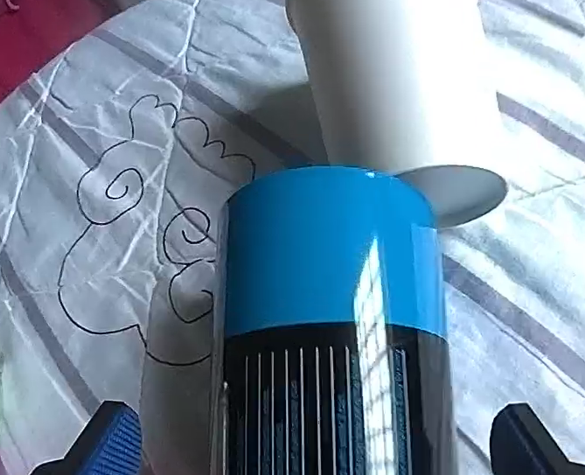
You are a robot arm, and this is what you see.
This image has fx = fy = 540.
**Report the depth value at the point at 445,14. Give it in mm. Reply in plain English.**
From where the picture was taken, the point at 445,14 is about 160 millimetres away.

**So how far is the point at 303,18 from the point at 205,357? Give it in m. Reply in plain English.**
The real-world distance between the point at 303,18 and the point at 205,357 is approximately 0.129 metres.

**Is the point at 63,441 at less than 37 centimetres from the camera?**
yes

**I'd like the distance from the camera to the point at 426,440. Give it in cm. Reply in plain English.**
From the viewpoint of this photo, the point at 426,440 is 11.5 centimetres away.

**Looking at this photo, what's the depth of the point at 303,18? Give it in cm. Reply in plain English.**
Seen from the camera, the point at 303,18 lies at a depth of 18.6 centimetres.

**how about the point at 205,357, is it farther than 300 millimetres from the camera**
no

